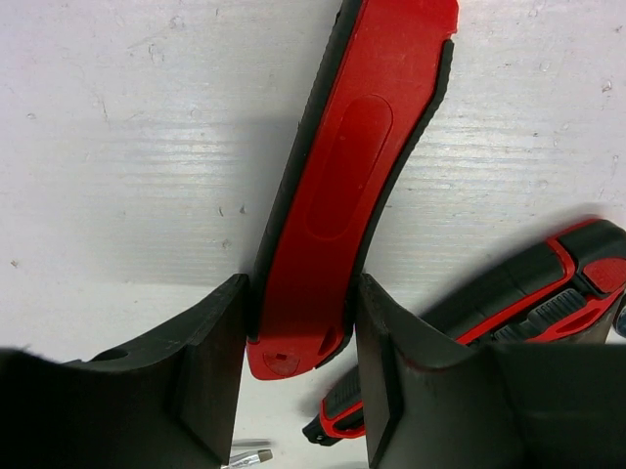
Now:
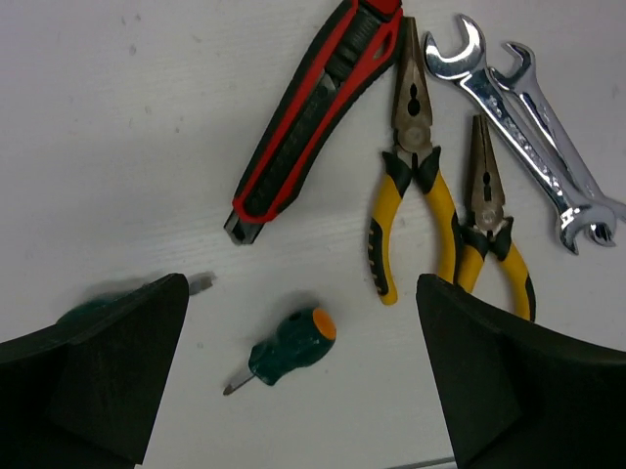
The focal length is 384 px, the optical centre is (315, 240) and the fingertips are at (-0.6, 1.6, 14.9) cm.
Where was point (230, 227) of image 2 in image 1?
[307, 429]
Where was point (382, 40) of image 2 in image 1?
[579, 317]
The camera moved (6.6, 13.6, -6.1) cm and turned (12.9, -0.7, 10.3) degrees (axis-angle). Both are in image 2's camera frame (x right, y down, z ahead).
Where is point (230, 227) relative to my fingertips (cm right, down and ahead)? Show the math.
Same point in image 1: (307, 429)
Lens distortion: small
Without the rotation = (307, 429) rotated by (-12.9, 0.7, -10.3) degrees = (359, 549)
Parallax in y = 549 - 227 = 322 px
Pixels from centre = 549 - 240 = 309 px
Depth = (focal length * move down - pixels from centre * move ahead) / parallax = (384 * 13.6 - 309 * (-6.1)) / 322 = (5222.4 - (-1884.9)) / 322 = 7107.3 / 322 = 22.1 cm
Right of the camera = (x - centre x) * depth / focal length = (230 - 315) * 22.1 / 384 = -4.9 cm
Down from the camera = (y - centre y) * depth / focal length = (227 - 240) * 22.1 / 384 = -0.7 cm
Offset = (right, down, depth) - fingertips = (-4.9, -0.7, 22.1) - (-0.6, 1.6, 14.9) = (-4.3, -2.3, 7.2) cm
Between the fingers? no
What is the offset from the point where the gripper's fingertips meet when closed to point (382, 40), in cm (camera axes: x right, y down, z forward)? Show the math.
Same point in image 1: (579, 317)
Lens distortion: small
Without the rotation = (579, 317) rotated by (-12.9, 0.7, -10.3) degrees = (620, 359)
Parallax in y = 359 - 40 = 319 px
Pixels from centre = 359 - 240 = 119 px
Depth = (focal length * move down - pixels from centre * move ahead) / parallax = (384 * 13.6 - 119 * (-6.1)) / 319 = (5222.4 - (-725.9)) / 319 = 5948.3 / 319 = 18.6 cm
Right of the camera ~ 3.3 cm
Down from the camera ~ -9.8 cm
Offset = (right, down, depth) - fingertips = (3.3, -9.8, 18.6) - (-0.6, 1.6, 14.9) = (3.9, -11.4, 3.7) cm
Between the fingers? no
